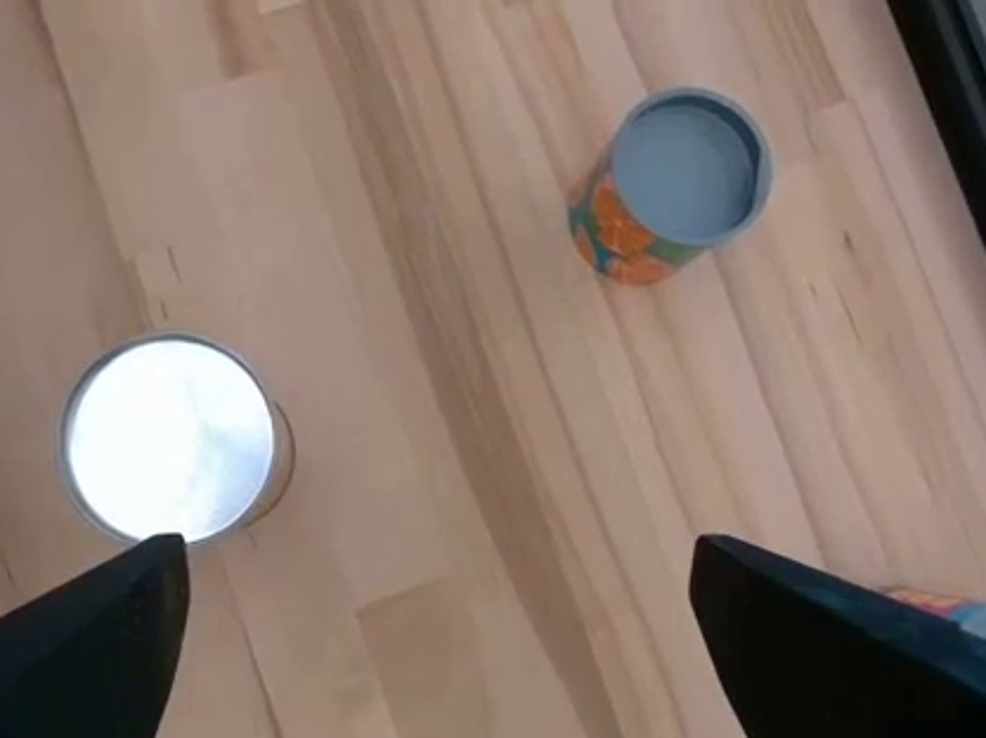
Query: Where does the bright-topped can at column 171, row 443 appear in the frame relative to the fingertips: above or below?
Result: above
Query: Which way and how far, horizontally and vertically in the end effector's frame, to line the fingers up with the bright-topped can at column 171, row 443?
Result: left by 8 cm and down by 3 cm
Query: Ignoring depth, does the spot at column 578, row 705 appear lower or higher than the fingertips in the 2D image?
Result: lower
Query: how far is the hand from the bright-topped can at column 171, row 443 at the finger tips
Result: about 15 cm
